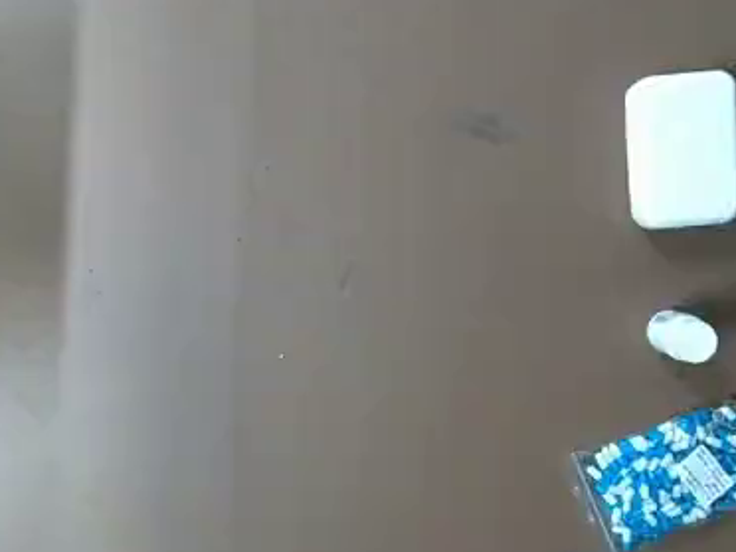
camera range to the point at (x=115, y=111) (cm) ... 58
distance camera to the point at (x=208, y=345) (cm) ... 59
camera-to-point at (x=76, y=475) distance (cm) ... 60
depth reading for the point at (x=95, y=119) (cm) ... 58
